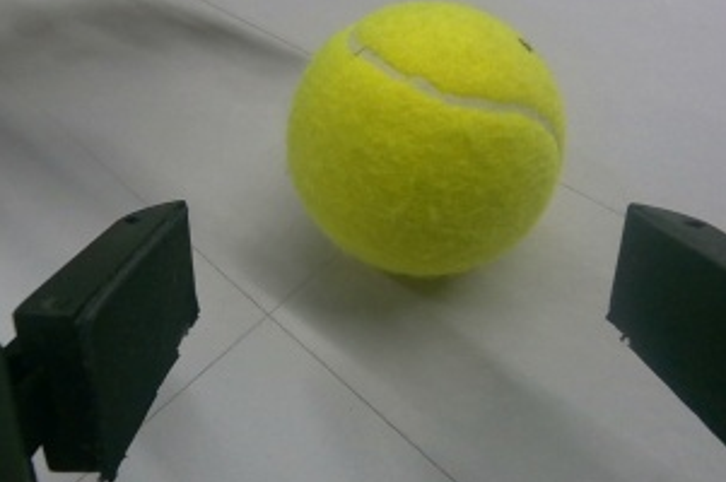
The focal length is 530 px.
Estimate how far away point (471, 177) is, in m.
0.103
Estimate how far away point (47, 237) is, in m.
0.158
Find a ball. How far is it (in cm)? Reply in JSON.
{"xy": [425, 138], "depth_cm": 10.1}
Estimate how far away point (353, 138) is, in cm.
10.6
